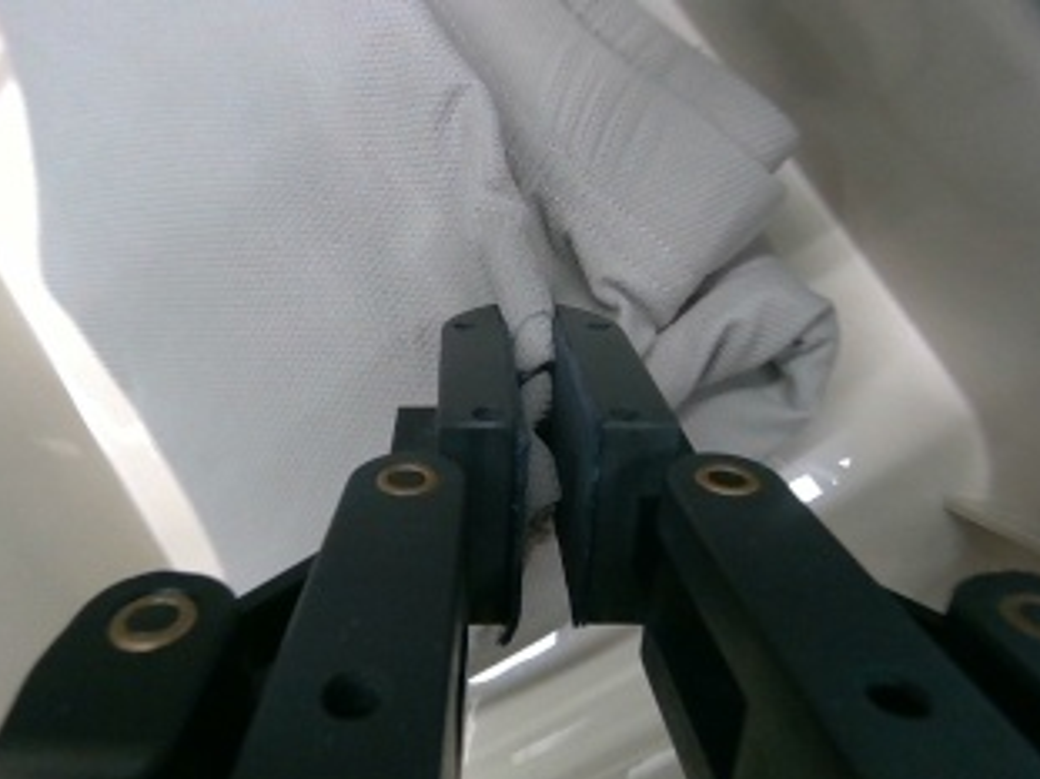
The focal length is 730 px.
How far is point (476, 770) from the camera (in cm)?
17.1
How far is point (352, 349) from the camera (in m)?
0.117
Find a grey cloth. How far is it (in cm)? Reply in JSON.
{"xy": [319, 215], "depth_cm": 11.8}
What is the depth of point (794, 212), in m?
0.145
